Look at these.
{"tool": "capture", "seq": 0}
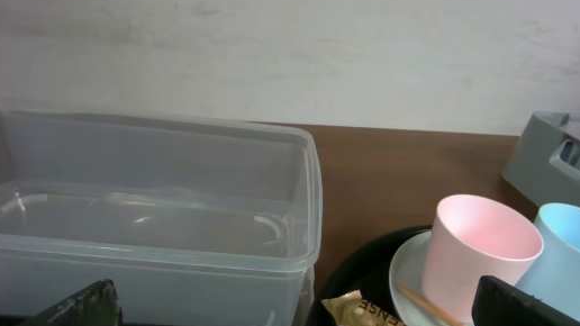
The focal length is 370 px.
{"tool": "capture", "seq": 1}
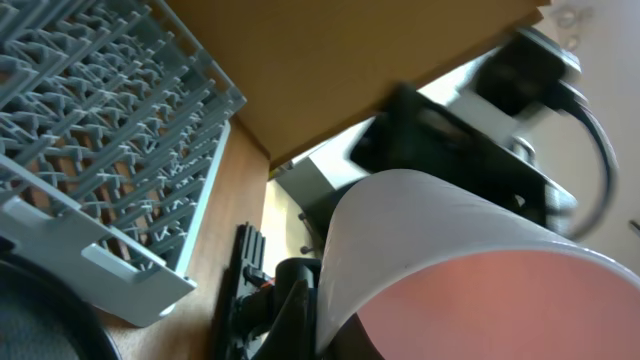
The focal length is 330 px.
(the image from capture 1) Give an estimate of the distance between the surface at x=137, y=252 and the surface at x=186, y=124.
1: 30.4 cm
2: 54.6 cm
1
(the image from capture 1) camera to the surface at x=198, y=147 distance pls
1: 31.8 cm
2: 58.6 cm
2
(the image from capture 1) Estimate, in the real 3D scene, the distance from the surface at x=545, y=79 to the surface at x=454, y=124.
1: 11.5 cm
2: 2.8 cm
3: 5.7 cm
3
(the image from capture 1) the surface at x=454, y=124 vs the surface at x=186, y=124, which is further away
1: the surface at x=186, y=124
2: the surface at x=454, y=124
1
